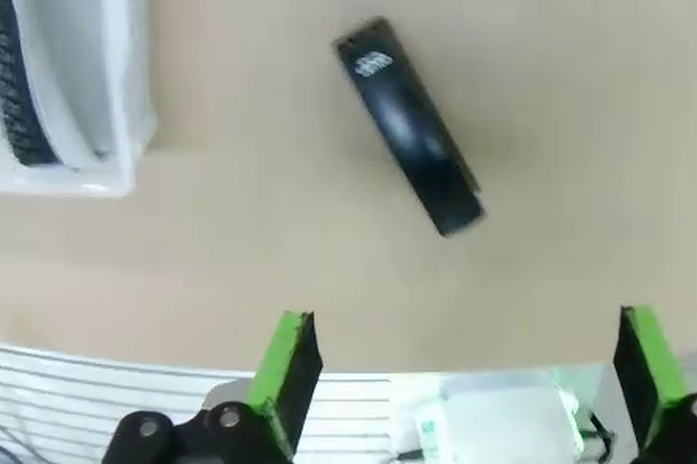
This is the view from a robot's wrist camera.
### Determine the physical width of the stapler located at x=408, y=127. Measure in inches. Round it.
1 inch.

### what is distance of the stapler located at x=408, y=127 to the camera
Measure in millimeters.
274 millimeters.

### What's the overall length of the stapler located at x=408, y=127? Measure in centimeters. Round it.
11 centimeters.

